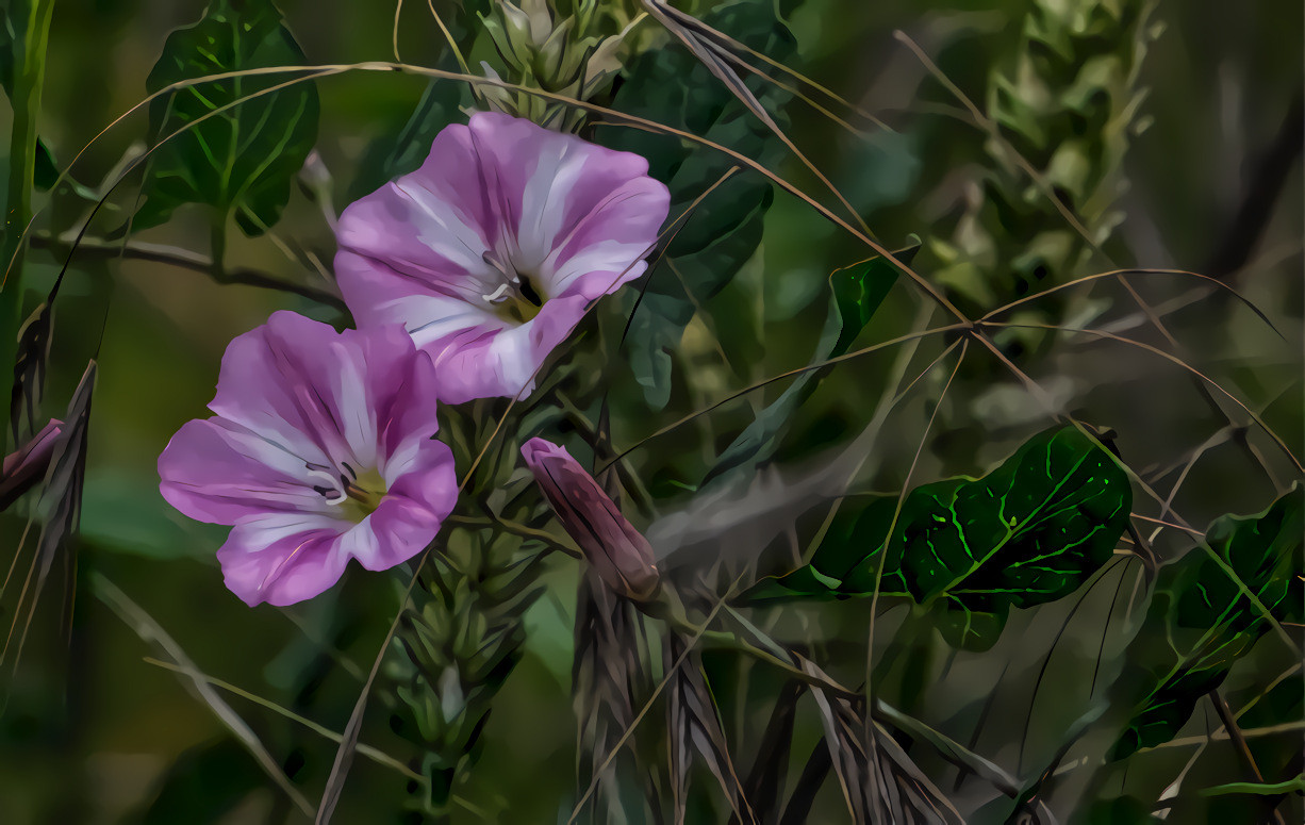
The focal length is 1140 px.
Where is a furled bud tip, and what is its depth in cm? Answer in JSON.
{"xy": [593, 521], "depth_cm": 8.4}
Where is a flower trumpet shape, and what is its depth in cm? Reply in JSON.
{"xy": [497, 248], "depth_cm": 8.9}
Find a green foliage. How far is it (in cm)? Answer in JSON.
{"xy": [977, 540], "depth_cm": 8.6}
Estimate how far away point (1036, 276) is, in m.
0.089
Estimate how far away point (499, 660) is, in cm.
9.0
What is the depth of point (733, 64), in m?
0.091
